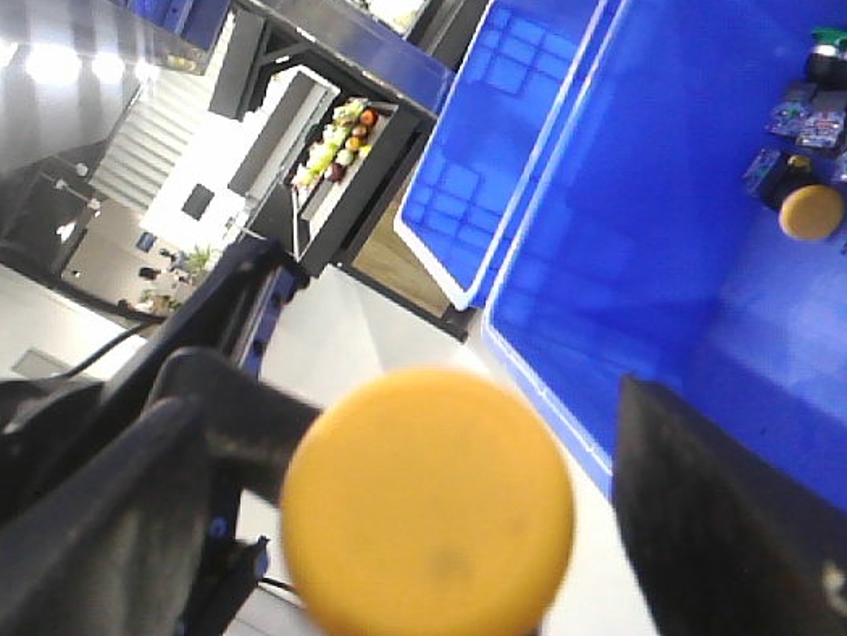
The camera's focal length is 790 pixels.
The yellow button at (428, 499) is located 18 mm from the end effector's fingertips.
